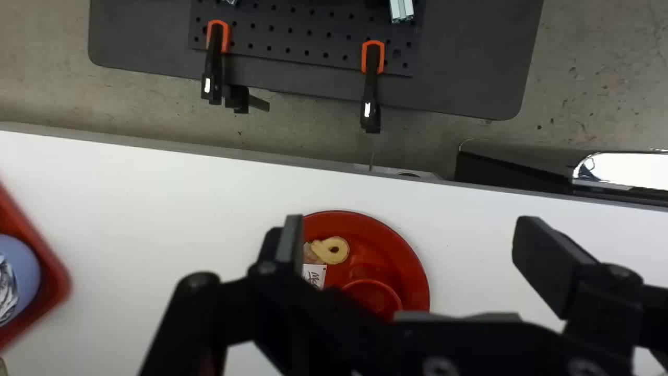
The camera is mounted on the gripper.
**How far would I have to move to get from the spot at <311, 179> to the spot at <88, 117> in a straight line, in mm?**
1556

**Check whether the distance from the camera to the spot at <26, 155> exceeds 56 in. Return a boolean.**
false

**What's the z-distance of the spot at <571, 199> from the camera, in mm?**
515

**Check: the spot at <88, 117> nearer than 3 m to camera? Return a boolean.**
true

